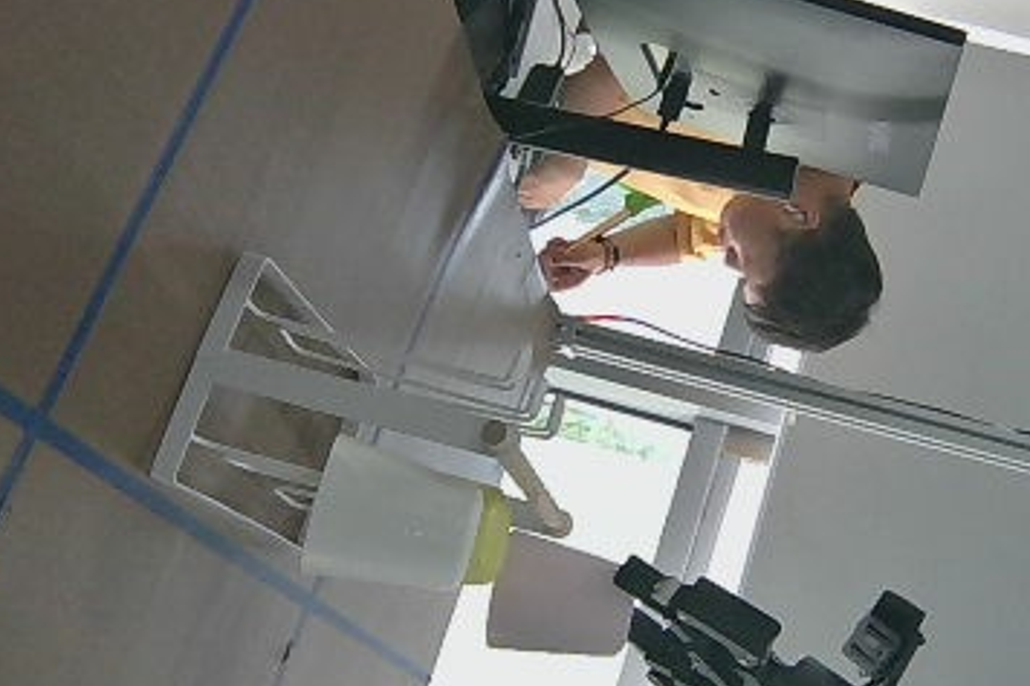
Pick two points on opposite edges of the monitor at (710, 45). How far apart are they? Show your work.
True size ~ 31.1 cm
Endpoints: (580, 6), (940, 115)
Size in pixels = sqrt((940 - 580)**2 + (115 - 6)**2) = 376 px
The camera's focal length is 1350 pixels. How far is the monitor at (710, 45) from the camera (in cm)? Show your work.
Depth = focal length * true size / size in pixels = 1350 * 31.1 / 376 = 111.7 cm
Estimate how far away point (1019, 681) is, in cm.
243.6
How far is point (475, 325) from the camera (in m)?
1.176
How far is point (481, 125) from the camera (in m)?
1.051
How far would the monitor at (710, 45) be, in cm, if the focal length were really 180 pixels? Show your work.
Depth = focal length * true size / size in pixels = 180 * 31.1 / 376 = 14.9 cm
